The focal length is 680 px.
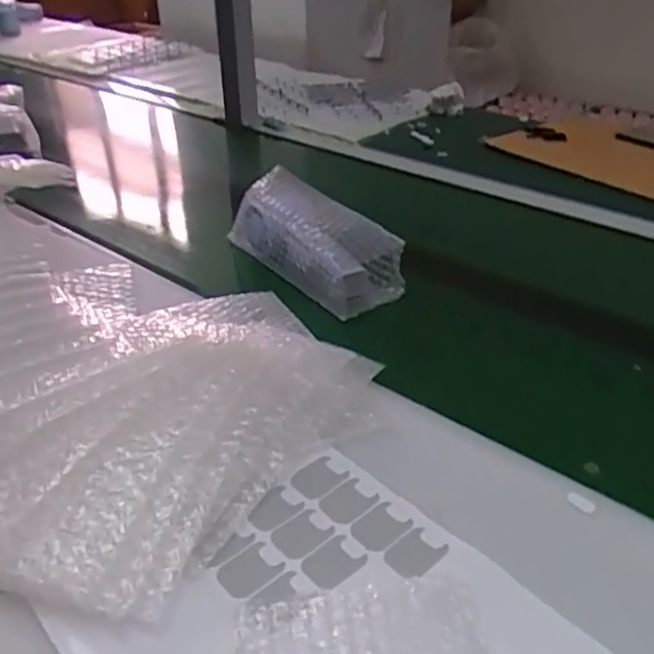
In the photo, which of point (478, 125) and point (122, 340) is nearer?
point (122, 340)

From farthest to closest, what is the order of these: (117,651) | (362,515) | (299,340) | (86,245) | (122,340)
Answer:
(86,245) > (299,340) > (122,340) > (362,515) > (117,651)

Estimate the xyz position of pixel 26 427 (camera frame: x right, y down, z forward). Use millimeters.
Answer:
(-175, 59, 394)

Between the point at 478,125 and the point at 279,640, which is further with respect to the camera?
the point at 478,125

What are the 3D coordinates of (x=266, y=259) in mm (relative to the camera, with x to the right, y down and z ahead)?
(-63, -70, 707)

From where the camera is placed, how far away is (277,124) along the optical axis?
1056 mm

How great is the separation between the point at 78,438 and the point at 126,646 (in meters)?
0.12

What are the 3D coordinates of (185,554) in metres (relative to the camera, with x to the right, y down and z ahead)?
(-0.075, 0.120, 0.355)

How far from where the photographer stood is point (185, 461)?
38.3 centimetres

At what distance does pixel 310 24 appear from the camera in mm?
1556

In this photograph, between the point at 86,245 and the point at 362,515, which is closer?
the point at 362,515

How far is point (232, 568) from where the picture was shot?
1.195ft

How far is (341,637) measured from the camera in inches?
12.51

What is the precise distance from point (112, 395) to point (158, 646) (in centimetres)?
14.8

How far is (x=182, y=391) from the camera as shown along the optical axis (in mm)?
416

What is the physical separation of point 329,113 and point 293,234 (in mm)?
587

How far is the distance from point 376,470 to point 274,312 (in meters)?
0.20

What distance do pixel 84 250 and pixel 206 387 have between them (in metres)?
0.38

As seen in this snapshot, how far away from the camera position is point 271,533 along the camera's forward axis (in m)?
0.39

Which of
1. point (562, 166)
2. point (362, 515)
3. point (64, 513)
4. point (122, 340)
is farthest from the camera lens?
point (562, 166)

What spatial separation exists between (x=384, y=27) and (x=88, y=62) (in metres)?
0.81

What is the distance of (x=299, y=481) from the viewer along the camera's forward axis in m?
0.42

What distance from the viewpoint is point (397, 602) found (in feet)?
1.10
